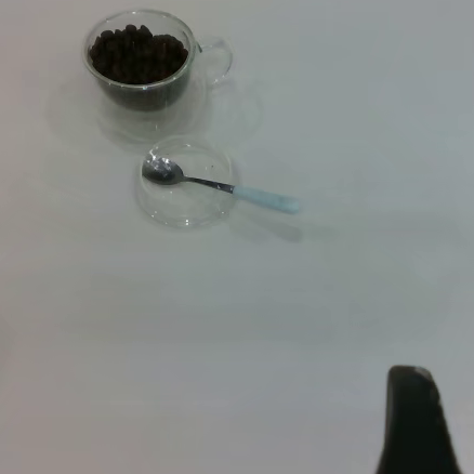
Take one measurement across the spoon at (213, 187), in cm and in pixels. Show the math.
True size: about 13.5 cm
Opposite edges: (142, 165), (295, 212)
Size in pixels = sqrt((295 - 142)^2 + (212 - 165)^2) = 160 px
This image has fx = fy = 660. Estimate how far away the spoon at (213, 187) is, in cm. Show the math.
Distance from the camera = focal length * true size / size in pixels = 660 * 13.5 / 160 = 55.7 cm
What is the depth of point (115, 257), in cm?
51.2
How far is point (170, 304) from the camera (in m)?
0.495
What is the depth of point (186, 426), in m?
0.451
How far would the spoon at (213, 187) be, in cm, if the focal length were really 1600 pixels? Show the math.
Distance from the camera = focal length * true size / size in pixels = 1600 * 13.5 / 160 = 135.0 cm
